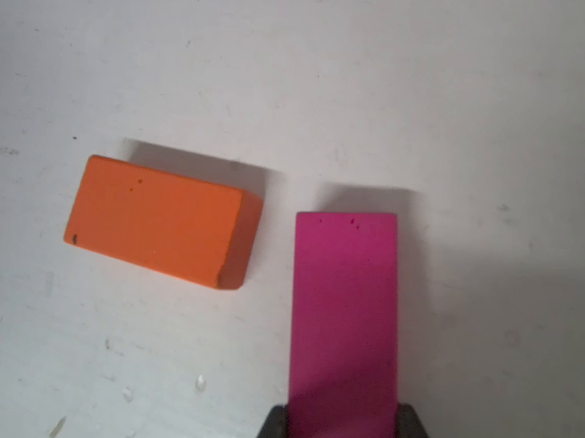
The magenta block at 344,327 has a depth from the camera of 9.1 centimetres.
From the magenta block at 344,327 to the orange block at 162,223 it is 6.4 centimetres.
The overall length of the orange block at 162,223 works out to 6.1 centimetres.
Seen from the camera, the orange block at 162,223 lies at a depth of 10.7 centimetres.
